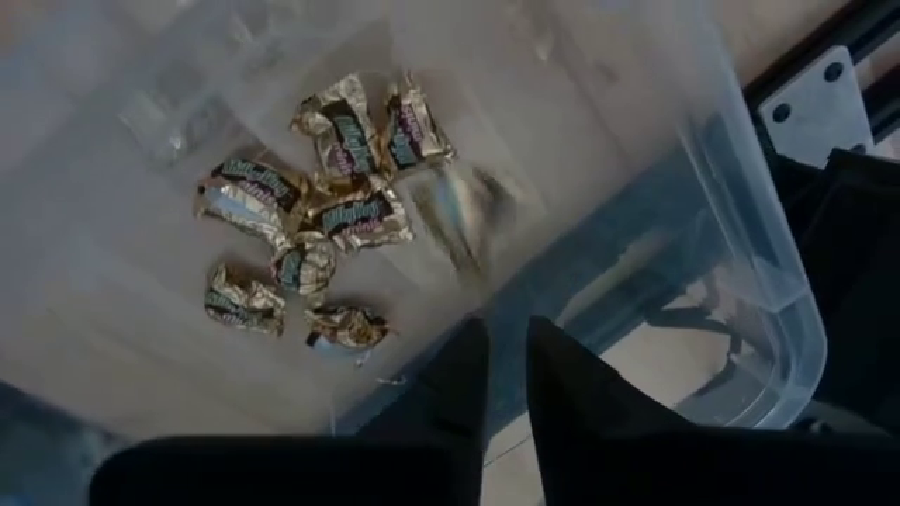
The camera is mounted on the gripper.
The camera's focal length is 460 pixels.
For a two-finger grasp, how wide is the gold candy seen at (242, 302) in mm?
26 mm.
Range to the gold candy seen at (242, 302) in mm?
229 mm.
